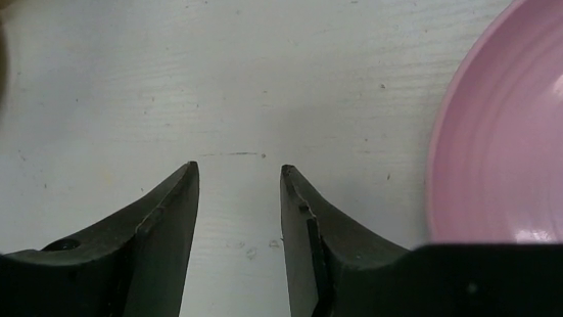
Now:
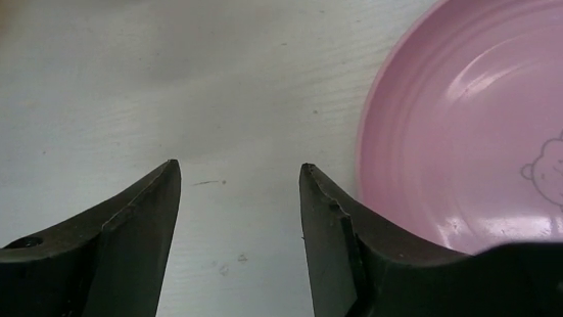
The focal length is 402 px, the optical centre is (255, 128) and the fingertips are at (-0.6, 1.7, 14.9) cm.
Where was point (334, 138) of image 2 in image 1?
[402, 120]
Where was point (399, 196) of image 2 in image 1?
[475, 196]
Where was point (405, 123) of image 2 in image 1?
[498, 111]
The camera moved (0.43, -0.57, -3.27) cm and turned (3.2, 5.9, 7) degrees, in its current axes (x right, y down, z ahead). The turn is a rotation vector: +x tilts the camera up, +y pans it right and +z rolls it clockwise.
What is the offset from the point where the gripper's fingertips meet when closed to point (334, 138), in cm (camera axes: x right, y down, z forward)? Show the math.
Same point in image 1: (402, 120)
Lens distortion: small
With the camera's turn undone = (402, 120) rotated by (-3.2, -5.9, -7) degrees = (356, 128)
Shift in x = 356 - 334 = 22 px
Pixels from centre = 356 - 255 = 101 px
Depth = (focal length · move right - pixels from centre · move ahead) / shift = (402 · 0.43 - 101 · (-3.27)) / 22 = (172.86 - (-330.27)) / 22 = 503.13 / 22 = 22.9 cm
Right of the camera = (x - centre x) · depth / focal length = (334 - 255) · 22.9 / 402 = 4.5 cm
Down from the camera = (y - centre y) · depth / focal length = (138 - 128) · 22.9 / 402 = 0.6 cm
Offset = (right, down, depth) - fingertips = (4.5, 0.6, 22.9) - (-0.6, 1.7, 14.9) = (5.1, -1.1, 8.0) cm
Is that point where the fingertips would close? no
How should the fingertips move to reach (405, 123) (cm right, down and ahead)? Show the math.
Same point in image 1: (498, 111)
Lens distortion: small
With the camera's turn undone = (498, 111) rotated by (-3.2, -5.9, -7) degrees = (442, 108)
Shift in x = 442 - 405 = 37 px
Pixels from centre = 442 - 255 = 187 px
Depth = (focal length · move right - pixels from centre · move ahead) / shift = (402 · 0.43 - 187 · (-3.27)) / 37 = (172.86 - (-611.49)) / 37 = 784.35 / 37 = 21.2 cm
Right of the camera = (x - centre x) · depth / focal length = (405 - 255) · 21.2 / 402 = 7.9 cm
Down from the camera = (y - centre y) · depth / focal length = (123 - 128) · 21.2 / 402 = -0.3 cm
Offset = (right, down, depth) - fingertips = (7.9, -0.3, 21.2) - (-0.6, 1.7, 14.9) = (8.5, -2.0, 6.3) cm
Is that point where the fingertips would close? no
